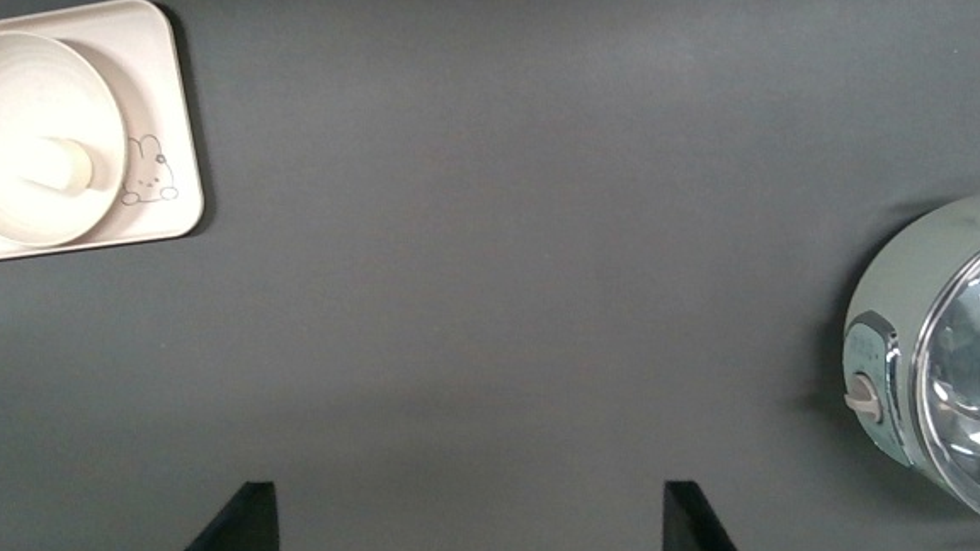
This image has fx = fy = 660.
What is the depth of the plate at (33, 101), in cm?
63.8
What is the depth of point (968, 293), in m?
0.530
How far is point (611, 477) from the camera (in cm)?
63.4
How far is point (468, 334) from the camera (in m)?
0.627
